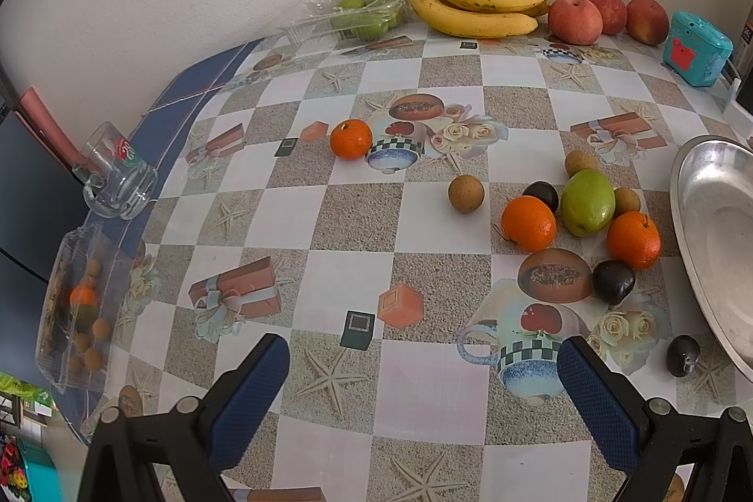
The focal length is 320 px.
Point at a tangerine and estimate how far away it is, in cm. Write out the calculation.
Pixel: (352, 135)
Endpoints: (329, 139), (372, 139)
Size in the image = 372 - 329 = 43 px
Physical size: about 3.5 cm
Distance = focal length * physical size / size in the image = 320 * 3.5 / 43 = 26.0 cm
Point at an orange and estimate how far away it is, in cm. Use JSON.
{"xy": [632, 233], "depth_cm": 17.4}
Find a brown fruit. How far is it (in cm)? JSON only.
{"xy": [626, 200], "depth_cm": 19.6}
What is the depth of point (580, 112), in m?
0.268
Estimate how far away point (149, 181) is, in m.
0.315
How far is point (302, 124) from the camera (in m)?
0.309
